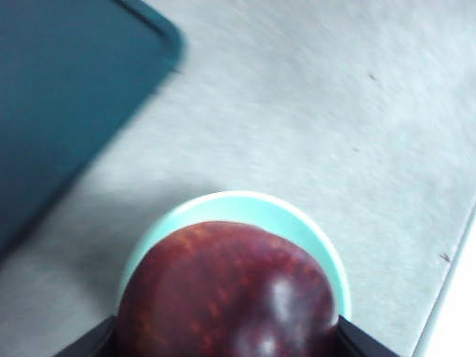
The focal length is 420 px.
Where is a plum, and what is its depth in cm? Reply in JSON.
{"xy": [227, 336], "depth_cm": 8.9}
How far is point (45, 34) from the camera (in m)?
0.301
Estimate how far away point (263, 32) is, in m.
0.350
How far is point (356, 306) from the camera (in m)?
0.296
